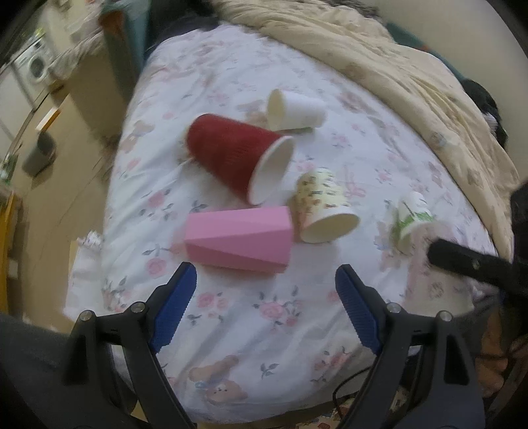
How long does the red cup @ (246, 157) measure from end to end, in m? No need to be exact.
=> approx. 0.13 meters
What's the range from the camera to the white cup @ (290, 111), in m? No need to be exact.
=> approx. 0.26 meters
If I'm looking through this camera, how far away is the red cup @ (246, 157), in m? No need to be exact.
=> approx. 0.19 meters
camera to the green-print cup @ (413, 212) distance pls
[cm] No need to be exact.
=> approx. 24 centimeters
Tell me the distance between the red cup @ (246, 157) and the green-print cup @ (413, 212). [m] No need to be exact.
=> approx. 0.24 meters
